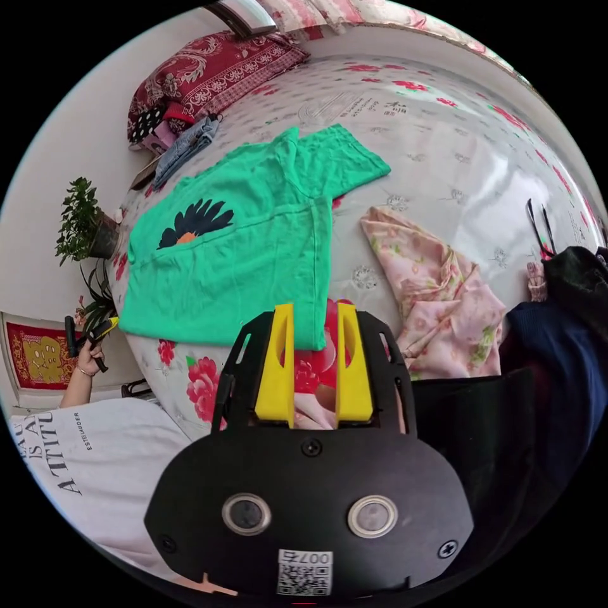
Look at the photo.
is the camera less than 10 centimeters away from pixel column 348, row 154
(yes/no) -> no
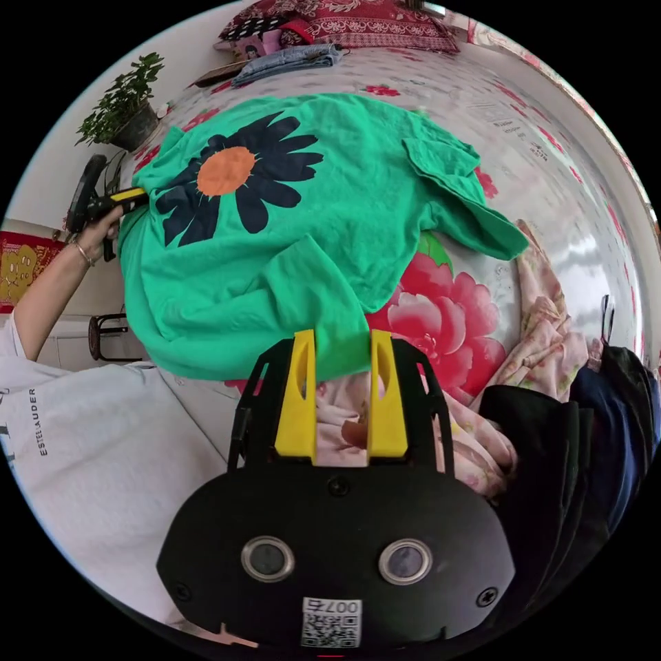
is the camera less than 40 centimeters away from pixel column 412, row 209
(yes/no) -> yes
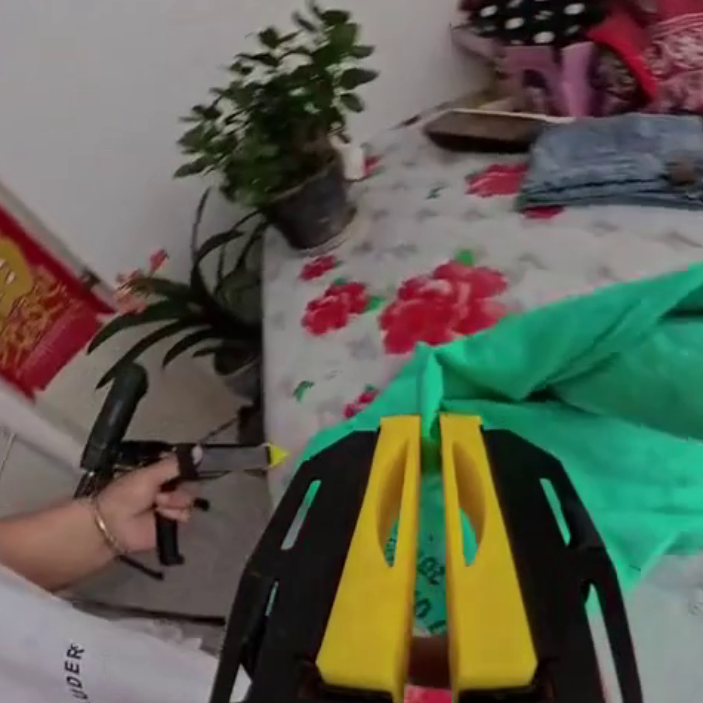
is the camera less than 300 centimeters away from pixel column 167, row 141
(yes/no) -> yes
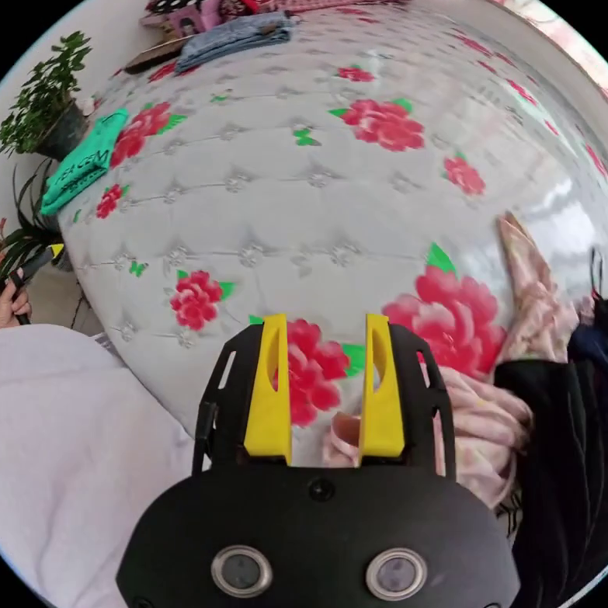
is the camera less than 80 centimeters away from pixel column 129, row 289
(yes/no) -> yes
